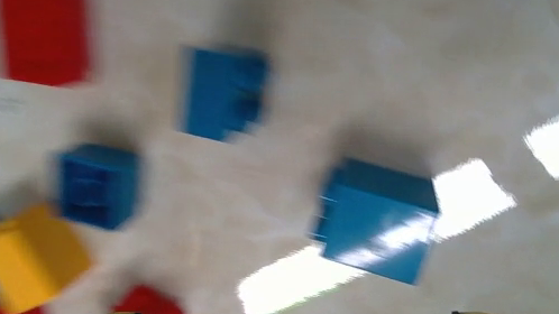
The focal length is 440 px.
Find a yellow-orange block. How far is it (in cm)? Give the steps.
Pixel: (27, 257)
Edge pixels: (4, 221), (54, 297)
Apparent span = √((54 - 4)² + (297 - 221)²) = 91 px
Real span ≈ 4.2 cm
Distance = focal length · real span / apparent span = 440 · 4.2 / 91 = 20.3 cm
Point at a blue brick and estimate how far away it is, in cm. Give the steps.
Pixel: (97, 174)
Edge pixels: (94, 226), (100, 146)
Apparent span = √((100 - 94)² + (226 - 146)²) = 80 px
Real span ≈ 3.6 cm
Distance = focal length · real span / apparent span = 440 · 3.6 / 80 = 19.8 cm
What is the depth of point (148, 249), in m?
0.225
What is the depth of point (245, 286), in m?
0.219
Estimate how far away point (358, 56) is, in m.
0.173
